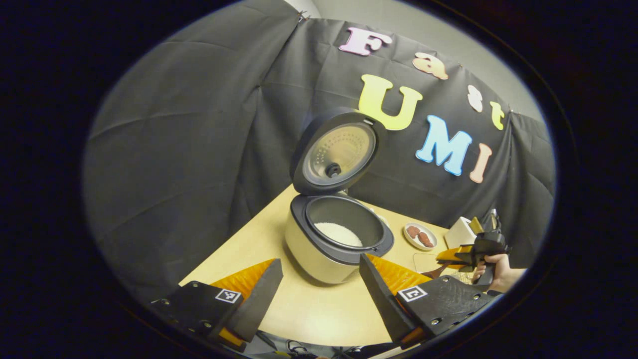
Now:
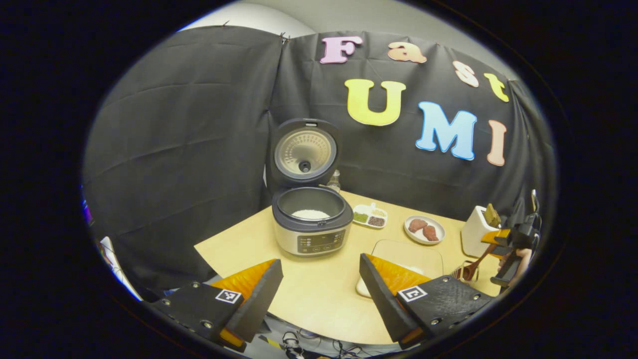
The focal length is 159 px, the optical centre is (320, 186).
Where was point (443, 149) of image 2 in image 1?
[438, 163]
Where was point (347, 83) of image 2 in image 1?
[364, 77]
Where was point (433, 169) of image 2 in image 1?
[424, 179]
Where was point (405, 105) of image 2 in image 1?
[416, 114]
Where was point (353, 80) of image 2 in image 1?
[372, 76]
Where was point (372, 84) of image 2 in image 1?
[390, 85]
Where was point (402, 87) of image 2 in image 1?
[419, 96]
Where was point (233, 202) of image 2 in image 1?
[201, 198]
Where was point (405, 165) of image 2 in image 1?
[402, 172]
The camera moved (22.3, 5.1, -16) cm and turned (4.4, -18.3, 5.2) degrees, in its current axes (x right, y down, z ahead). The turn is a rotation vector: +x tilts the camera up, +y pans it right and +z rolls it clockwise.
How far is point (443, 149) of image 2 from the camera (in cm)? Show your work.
Same point in image 1: (438, 163)
Lens distortion: too large to triangulate
Depth ~ 69.3 cm
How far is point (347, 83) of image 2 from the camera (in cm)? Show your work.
Same point in image 1: (364, 77)
Lens distortion: too large to triangulate
Depth ~ 79.0 cm
